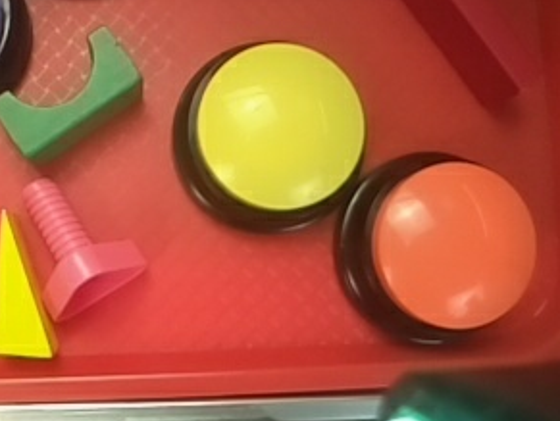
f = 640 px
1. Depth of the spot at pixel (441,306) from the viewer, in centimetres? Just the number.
28.3
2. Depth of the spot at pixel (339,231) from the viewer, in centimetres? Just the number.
30.4
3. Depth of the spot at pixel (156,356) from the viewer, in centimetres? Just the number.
28.8
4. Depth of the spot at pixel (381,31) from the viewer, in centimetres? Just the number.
32.8
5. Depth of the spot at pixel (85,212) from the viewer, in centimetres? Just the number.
28.7
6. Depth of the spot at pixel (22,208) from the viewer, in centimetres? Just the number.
28.2
